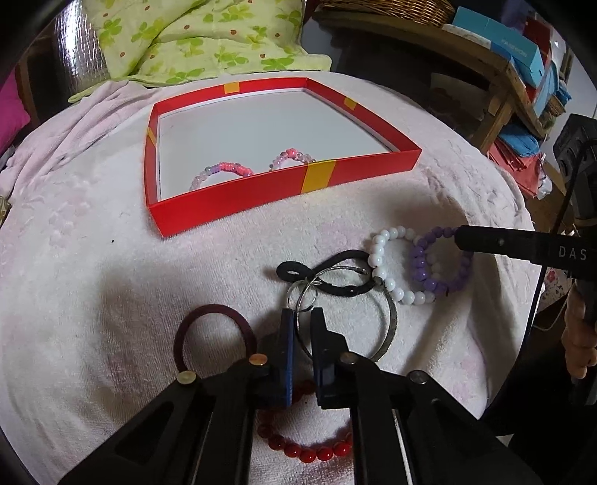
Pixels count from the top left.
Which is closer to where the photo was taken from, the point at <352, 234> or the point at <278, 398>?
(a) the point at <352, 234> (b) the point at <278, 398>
b

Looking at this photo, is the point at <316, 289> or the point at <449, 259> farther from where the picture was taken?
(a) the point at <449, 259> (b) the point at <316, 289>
a

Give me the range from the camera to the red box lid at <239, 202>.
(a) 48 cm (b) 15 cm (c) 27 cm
b

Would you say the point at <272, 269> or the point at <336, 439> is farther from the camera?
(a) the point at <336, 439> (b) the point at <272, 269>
b

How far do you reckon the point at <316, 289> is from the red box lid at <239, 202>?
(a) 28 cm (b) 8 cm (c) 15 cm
b

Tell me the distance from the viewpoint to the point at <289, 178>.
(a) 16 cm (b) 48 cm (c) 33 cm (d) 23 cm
a

